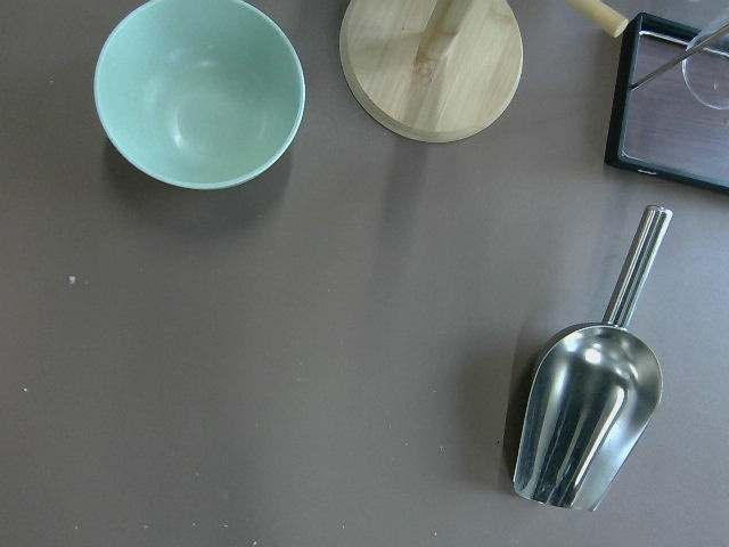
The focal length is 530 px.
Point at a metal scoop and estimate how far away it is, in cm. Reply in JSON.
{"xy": [596, 384], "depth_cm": 40.0}
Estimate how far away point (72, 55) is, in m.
0.392
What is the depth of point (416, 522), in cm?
39.7
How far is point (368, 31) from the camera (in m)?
0.414
